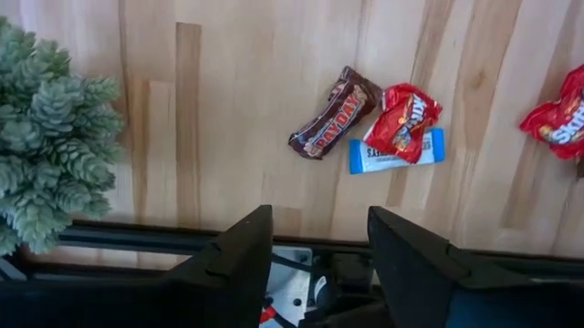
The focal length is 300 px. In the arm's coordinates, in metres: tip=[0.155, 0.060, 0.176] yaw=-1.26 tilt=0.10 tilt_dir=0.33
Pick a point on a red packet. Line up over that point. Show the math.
Red packet: pixel (411, 114)
Going straight down, the gripper lands at: (306, 143)
Gap right in the image: about 0.092 m
Gap up in the image: about 0.026 m
Image right, in the arm's axes = (cos(yaw), sin(yaw)) = (cos(-1.26), sin(-1.26)) = (0.306, -0.952)
Image up, in the arm's axes = (-sin(yaw), cos(yaw)) = (0.952, 0.306)
Move = gap right * image right + gap up * image up = 0.092 * (0.306, -0.952) + 0.026 * (0.952, 0.306) = (0.053, -0.080) m
New position = tip + move = (0.155, 0.060) + (0.053, -0.080) = (0.208, -0.020) m
Distance to move = sqrt(0.053^2 + (-0.080)^2) = 0.096 m
Lined up before moving (within 0.02 m)? 0.096 >= 0.02, so no
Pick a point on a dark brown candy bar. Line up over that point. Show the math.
Dark brown candy bar: pixel (356, 94)
Going straight down, the gripper lands at: (306, 143)
Gap right in the image: about 0.044 m
Gap up in the image: about 0.043 m
Image right, in the arm's axes = (cos(yaw), sin(yaw)) = (cos(-1.26), sin(-1.26)) = (0.306, -0.952)
Image up, in the arm's axes = (-sin(yaw), cos(yaw)) = (0.952, 0.306)
Move = gap right * image right + gap up * image up = 0.044 * (0.306, -0.952) + 0.043 * (0.952, 0.306) = (0.054, -0.029) m
New position = tip + move = (0.155, 0.060) + (0.054, -0.029) = (0.209, 0.031) m
Distance to move = sqrt(0.054^2 + (-0.029)^2) = 0.061 m
Lined up before moving (within 0.02 m)? 0.061 >= 0.02, so no
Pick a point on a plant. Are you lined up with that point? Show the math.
Plant: pixel (61, 124)
Going straight down, the gripper lands at: (306, 143)
Gap right in the image: about -0.153 m
Gap up in the image: about 0.027 m
Image right, in the arm's axes = (cos(yaw), sin(yaw)) = (cos(-1.26), sin(-1.26)) = (0.306, -0.952)
Image up, in the arm's axes = (-sin(yaw), cos(yaw)) = (0.952, 0.306)
Move = gap right * image right + gap up * image up = -0.153 * (0.306, -0.952) + 0.027 * (0.952, 0.306) = (-0.021, 0.154) m
New position = tip + move = (0.155, 0.060) + (-0.021, 0.154) = (0.134, 0.214) m
Distance to move = sqrt((-0.021)^2 + 0.154^2) = 0.155 m
Lined up (within 0.02 m)? 0.155 >= 0.02, so no
